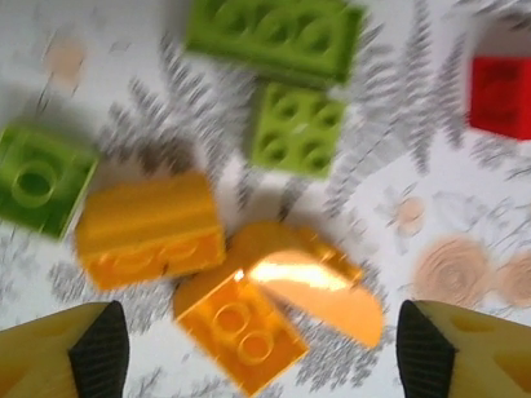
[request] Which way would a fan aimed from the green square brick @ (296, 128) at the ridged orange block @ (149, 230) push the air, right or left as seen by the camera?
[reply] left
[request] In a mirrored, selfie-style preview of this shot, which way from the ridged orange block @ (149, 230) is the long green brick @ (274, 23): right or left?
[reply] left
